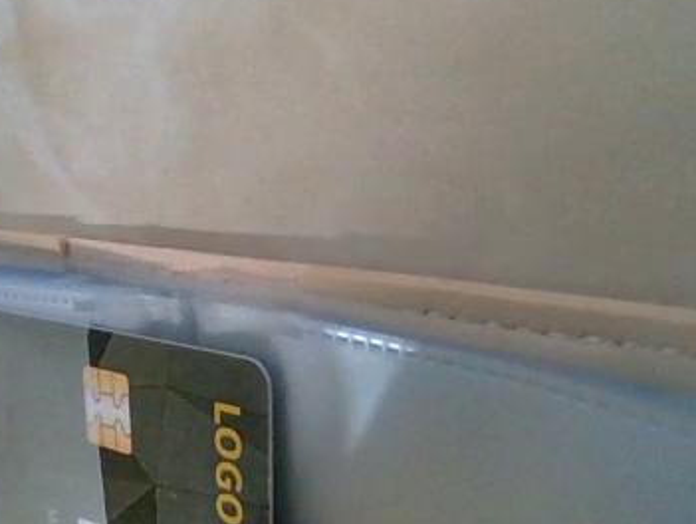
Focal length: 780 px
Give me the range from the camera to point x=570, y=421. It's 7.1 centimeters away.
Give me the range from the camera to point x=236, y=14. It's 9.0 centimeters away.
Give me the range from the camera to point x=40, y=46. It's 11.1 centimeters away.
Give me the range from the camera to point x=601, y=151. It's 7.0 centimeters away.
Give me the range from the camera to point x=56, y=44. It's 10.9 centimeters away.
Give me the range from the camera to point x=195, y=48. It's 9.4 centimeters away.
